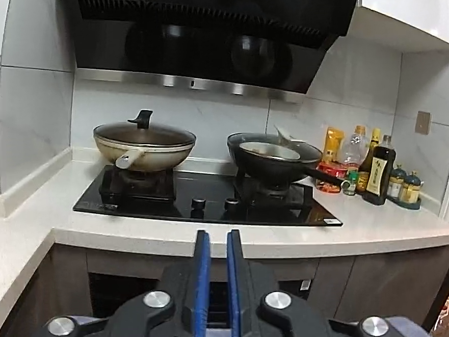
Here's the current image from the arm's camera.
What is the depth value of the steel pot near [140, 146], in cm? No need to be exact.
82cm
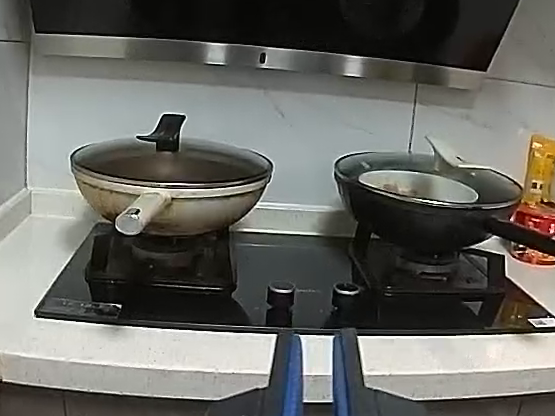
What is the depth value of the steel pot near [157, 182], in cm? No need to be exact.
82cm
